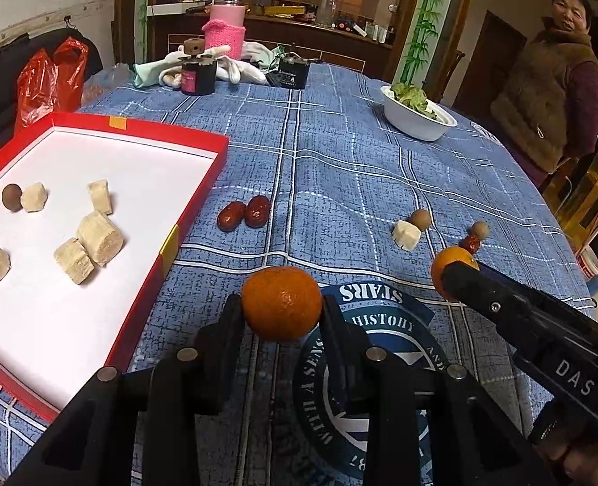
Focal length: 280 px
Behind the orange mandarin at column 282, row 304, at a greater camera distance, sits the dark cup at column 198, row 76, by 232 mm.
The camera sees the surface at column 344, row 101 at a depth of 438 mm.
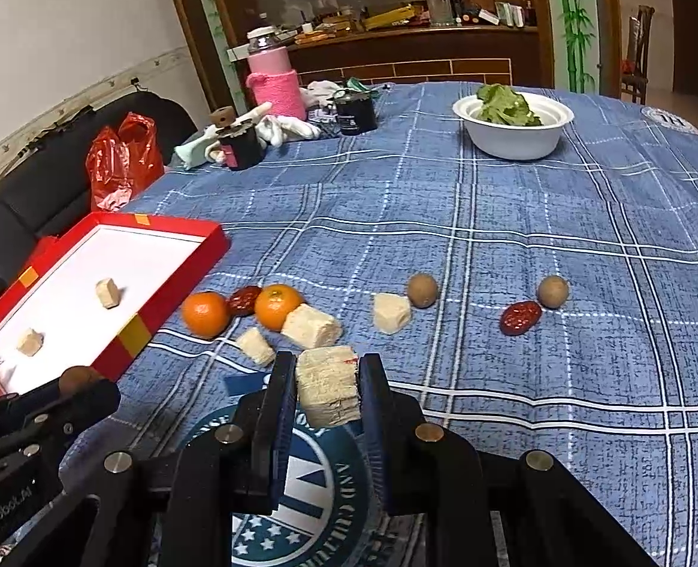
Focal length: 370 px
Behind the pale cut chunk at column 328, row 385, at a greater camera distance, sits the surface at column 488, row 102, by 271 mm.
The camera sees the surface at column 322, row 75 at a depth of 1204 mm.
